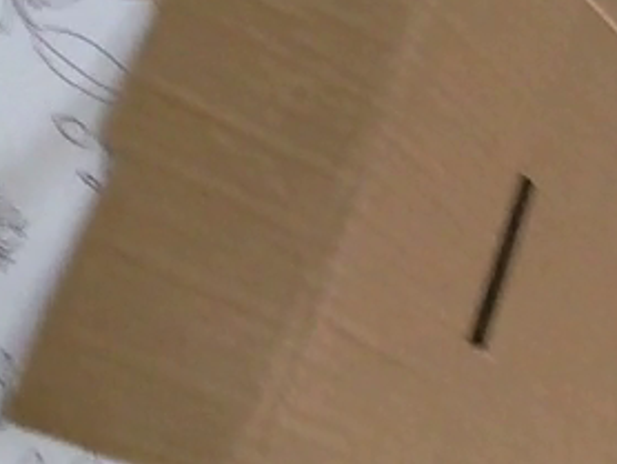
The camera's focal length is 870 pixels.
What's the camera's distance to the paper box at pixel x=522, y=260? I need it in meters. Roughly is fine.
0.19m
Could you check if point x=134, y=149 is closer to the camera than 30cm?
Yep
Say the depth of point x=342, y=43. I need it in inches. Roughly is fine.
6in
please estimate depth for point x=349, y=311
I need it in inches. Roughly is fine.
6in
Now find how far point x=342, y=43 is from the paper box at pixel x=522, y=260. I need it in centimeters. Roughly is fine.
6cm
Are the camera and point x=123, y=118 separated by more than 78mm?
Yep
